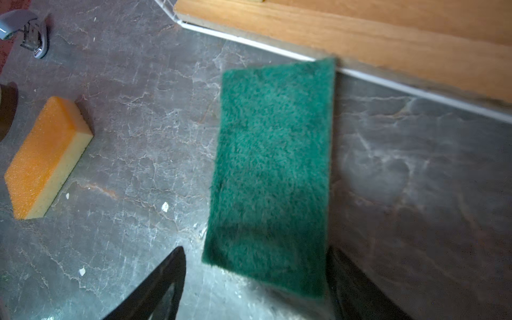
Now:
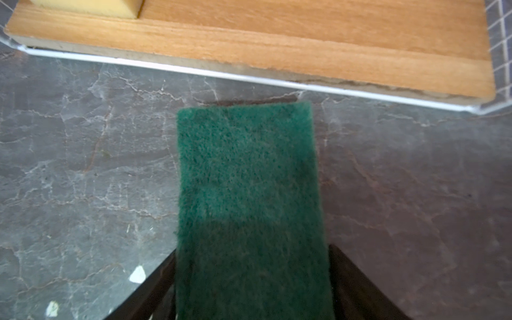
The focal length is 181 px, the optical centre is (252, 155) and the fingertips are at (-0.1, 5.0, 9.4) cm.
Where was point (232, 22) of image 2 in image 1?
[353, 8]
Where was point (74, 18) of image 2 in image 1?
[216, 0]
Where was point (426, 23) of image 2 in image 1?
out of view
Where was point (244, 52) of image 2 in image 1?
[356, 44]
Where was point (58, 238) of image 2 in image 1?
[175, 164]
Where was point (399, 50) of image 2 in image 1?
out of view
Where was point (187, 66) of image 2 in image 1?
[293, 52]
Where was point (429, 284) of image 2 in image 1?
out of view
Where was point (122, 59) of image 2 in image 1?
[242, 38]
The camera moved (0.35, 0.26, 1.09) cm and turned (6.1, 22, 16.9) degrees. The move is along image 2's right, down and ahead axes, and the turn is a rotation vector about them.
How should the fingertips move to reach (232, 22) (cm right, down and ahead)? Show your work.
In image 1: (353, 8)
Lens distortion: small
Without the rotation = (353, 8) rotated by (-6.1, -22, -16.9) degrees = (236, 38)
Parallax in y = 38 - 22 = 16 px
Pixels from centre = 38 - 155 = -117 px
Depth = (focal length * move down - pixels from centre * move ahead) / parallax = (181 * 0.26 - (-117) * 1.09) / 16 = (47.06 - (-127.53)) / 16 = 174.59 / 16 = 10.9 cm
Right of the camera ≈ -1.2 cm
Down from the camera ≈ -7.6 cm
From the fingertips = (right, down, depth) - fingertips = (-1.2, -7.6, 10.9) - (-0.1, 5.0, 9.4) = (-1.1, -12.6, 1.5) cm
Would the fingertips close on that exact spot? no
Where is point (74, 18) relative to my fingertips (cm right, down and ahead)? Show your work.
In image 1: (216, 0)
Lens distortion: small, but non-square pixels can throw off triangulation
Depth ≈ 11.3 cm
Right of the camera ≈ -11.2 cm
Down from the camera ≈ -8.1 cm
From the fingertips = (right, down, depth) - fingertips = (-11.2, -8.1, 11.3) - (-0.1, 5.0, 9.4) = (-11.1, -13.1, 1.9) cm
Would the fingertips close on that exact spot? no
